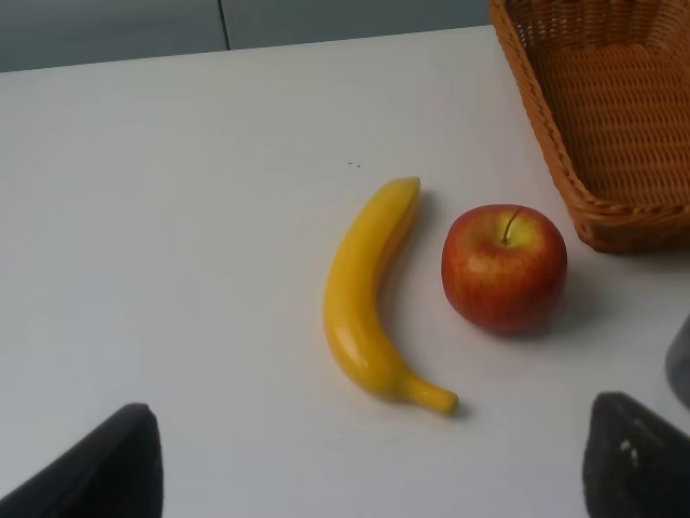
Question: How far past the fingertips, in the pointing direction, is the banana? (in centimetres) Reply in plain English.
Answer: Around 27.7 centimetres forward.

Question: How much left-right adjustment before the fingers are lined up with the apple? (in centimetres) Reply in plain English.
Answer: For the apple: 8.9 centimetres right.

Question: find the forward offset of the apple from the fingertips along the approach axis
(in centimetres) Reply in plain English.
Answer: Around 25.5 centimetres to go.

